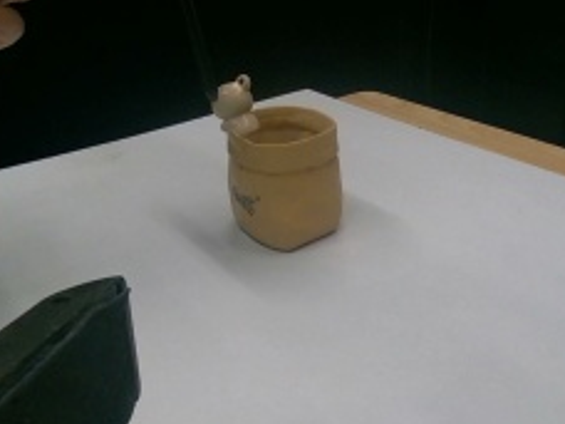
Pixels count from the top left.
What is the maximum extent of the cup? Tell me briefly.
Answer: Roughly 4in at its longest.
Am I right that the cup is wider than 5in? Yes or no?
Answer: No.
Quick one: depth of the cup? Tell me briefly.
Answer: 13in, roughly.
